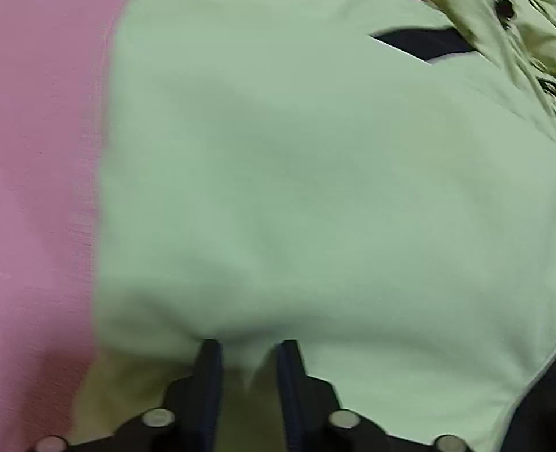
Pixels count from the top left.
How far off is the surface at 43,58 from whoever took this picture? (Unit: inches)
The camera is 4.8 inches from the surface at 43,58.
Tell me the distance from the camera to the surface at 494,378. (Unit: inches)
About 4.8 inches from the camera.
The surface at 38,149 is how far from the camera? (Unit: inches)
Looks like 4.4 inches.
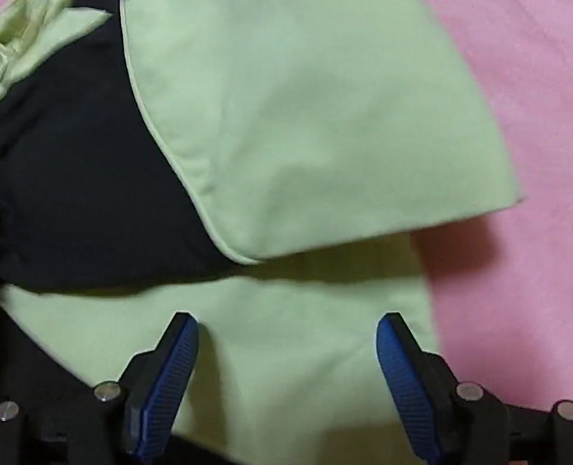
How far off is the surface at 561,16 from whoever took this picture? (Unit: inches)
The camera is 5.5 inches from the surface at 561,16.
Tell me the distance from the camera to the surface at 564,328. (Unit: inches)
About 4.0 inches from the camera.
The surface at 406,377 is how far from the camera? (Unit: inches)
Looks like 3.3 inches.
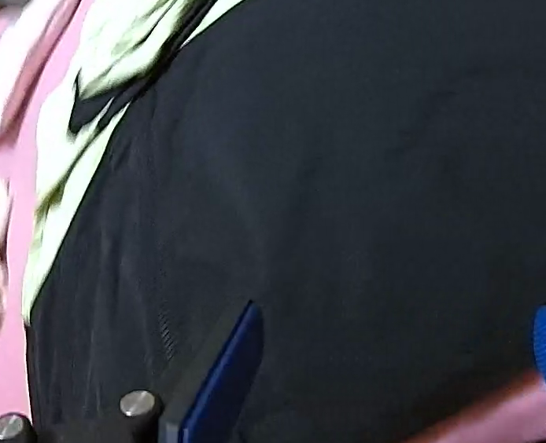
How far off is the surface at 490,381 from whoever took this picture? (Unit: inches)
The camera is 5.8 inches from the surface at 490,381.
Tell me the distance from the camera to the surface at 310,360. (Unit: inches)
About 8.2 inches from the camera.
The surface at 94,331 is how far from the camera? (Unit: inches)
Looks like 14.3 inches.
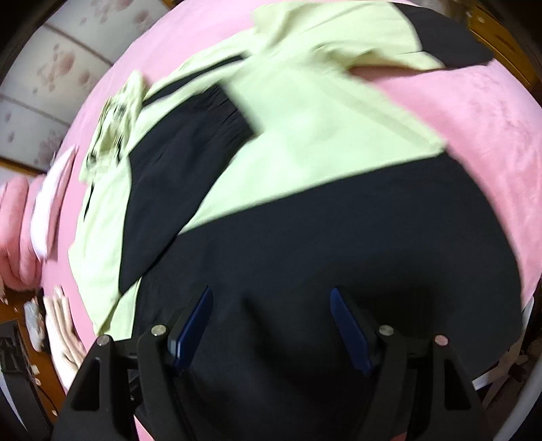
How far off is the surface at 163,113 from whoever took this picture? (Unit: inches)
The camera is 9.6 inches from the surface at 163,113.
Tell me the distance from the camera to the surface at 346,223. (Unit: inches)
About 5.5 inches from the camera.
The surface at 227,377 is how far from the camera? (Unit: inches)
Looks like 6.0 inches.
